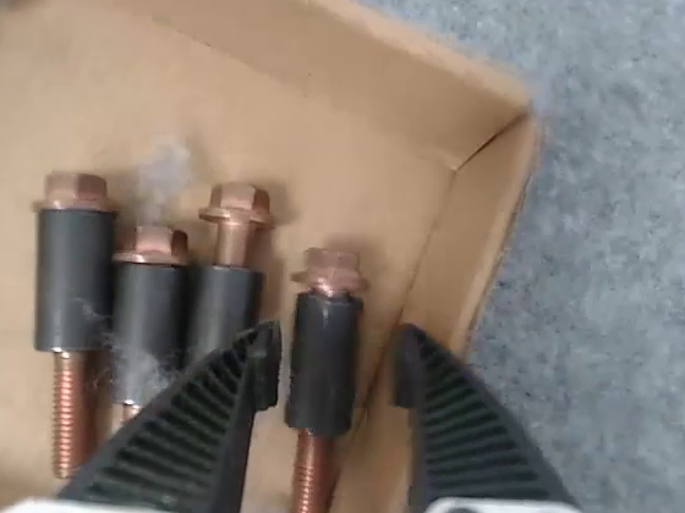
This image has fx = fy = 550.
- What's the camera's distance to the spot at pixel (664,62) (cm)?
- about 19.7 cm
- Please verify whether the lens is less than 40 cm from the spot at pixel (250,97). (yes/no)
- yes
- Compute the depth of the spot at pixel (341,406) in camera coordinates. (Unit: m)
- about 0.144 m
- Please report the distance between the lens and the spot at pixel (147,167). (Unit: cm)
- about 16.0 cm
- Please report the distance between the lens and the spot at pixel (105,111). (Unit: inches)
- about 6.3 in
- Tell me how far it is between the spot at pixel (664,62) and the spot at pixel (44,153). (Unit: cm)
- about 20.7 cm
